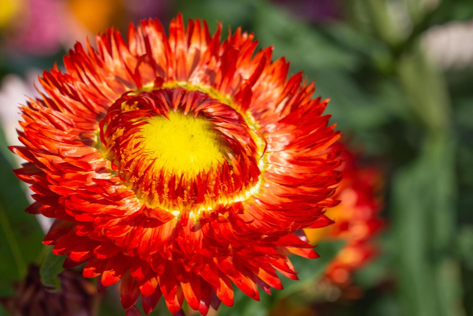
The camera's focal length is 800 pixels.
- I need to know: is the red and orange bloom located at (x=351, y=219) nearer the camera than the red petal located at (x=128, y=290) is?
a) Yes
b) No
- b
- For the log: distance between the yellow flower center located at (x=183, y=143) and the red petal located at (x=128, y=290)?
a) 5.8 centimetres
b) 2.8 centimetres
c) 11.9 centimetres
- b
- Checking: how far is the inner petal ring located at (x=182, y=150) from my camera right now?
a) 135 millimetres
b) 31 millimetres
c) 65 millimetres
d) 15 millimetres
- a
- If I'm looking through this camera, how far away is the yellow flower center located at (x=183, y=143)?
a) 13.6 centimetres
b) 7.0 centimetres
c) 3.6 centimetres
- a
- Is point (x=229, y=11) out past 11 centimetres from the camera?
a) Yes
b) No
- a
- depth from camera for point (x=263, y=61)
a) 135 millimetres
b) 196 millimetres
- a
